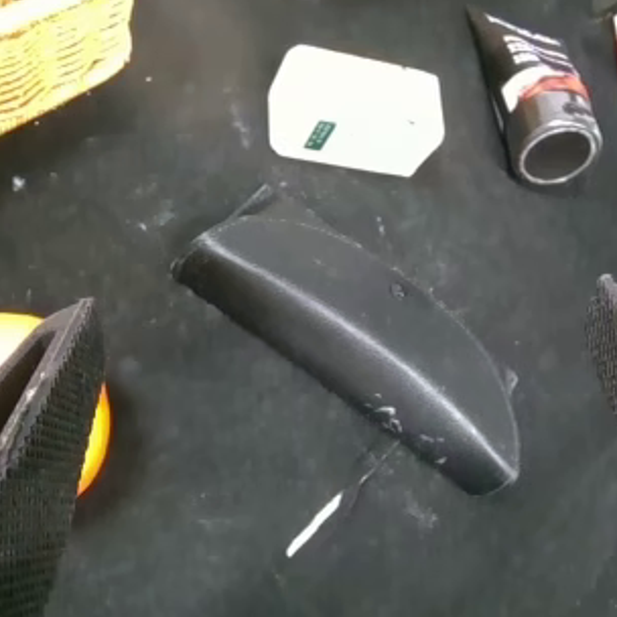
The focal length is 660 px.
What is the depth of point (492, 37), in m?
0.404
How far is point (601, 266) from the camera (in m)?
0.394
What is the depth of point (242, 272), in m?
0.276
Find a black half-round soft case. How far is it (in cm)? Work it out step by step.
Pixel: (354, 352)
Endpoints: (217, 224), (518, 445)
Apparent span = √((518 - 217)² + (445 - 224)²) = 373 px
Actual span ≈ 16.5 cm
Depth = focal length × actual span / apparent span = 660 × 16.5 / 373 = 29.2 cm
